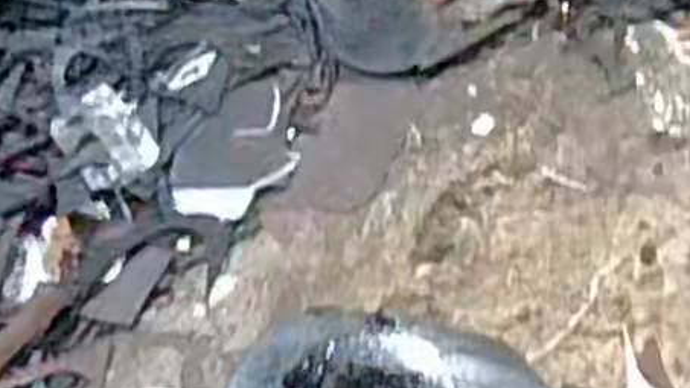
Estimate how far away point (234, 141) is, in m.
0.83
